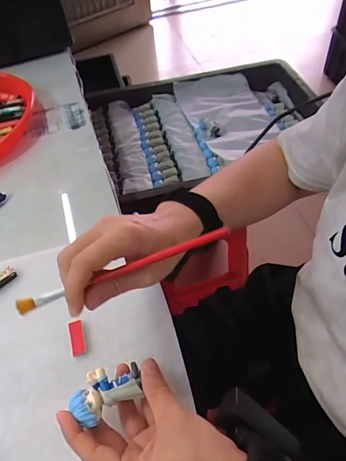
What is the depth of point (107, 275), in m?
0.25
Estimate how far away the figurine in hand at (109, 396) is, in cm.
27.7
